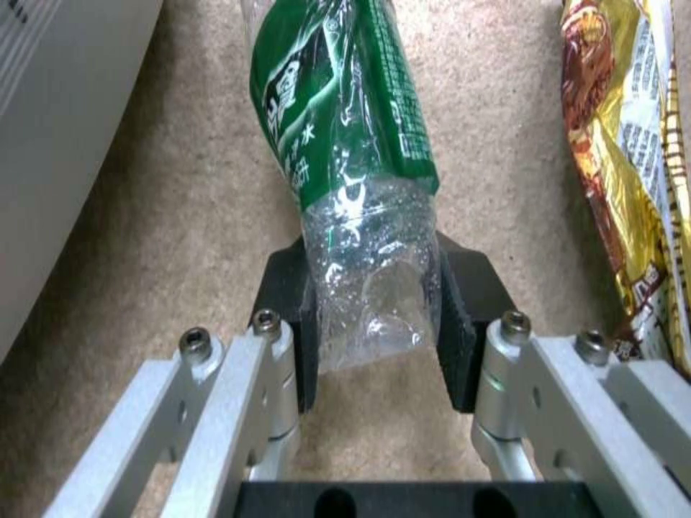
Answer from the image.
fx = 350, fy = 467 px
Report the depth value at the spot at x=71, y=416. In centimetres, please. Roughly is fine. 14 cm
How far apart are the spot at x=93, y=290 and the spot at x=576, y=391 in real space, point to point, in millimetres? 182 mm
